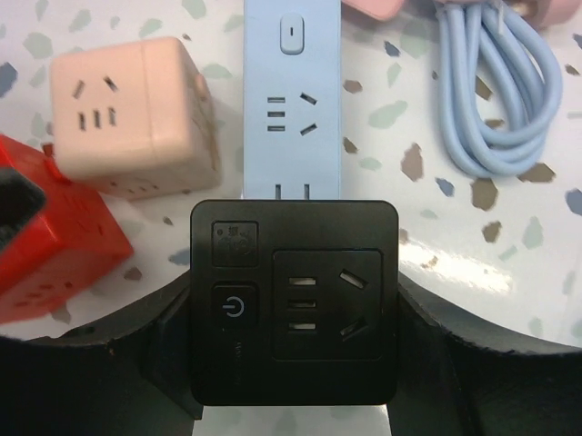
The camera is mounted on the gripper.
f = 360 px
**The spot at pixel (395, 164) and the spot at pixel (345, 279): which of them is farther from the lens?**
The spot at pixel (395, 164) is further away.

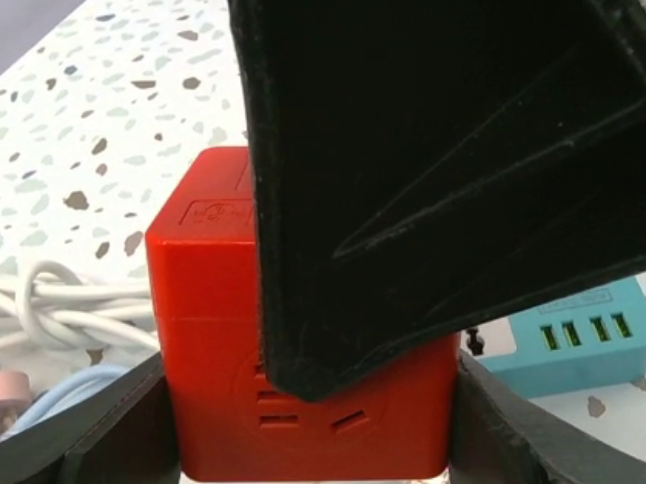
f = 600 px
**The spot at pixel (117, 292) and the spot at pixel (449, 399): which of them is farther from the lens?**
The spot at pixel (117, 292) is further away.

